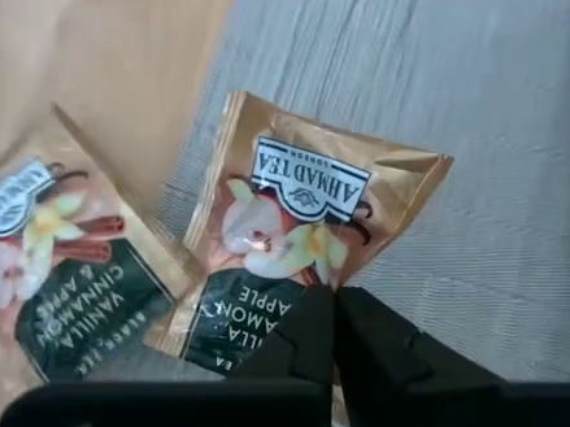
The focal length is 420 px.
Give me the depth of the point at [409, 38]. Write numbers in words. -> sixteen centimetres
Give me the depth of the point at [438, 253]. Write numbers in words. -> fourteen centimetres
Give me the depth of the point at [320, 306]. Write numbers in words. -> nine centimetres
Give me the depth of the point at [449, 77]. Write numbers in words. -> fifteen centimetres
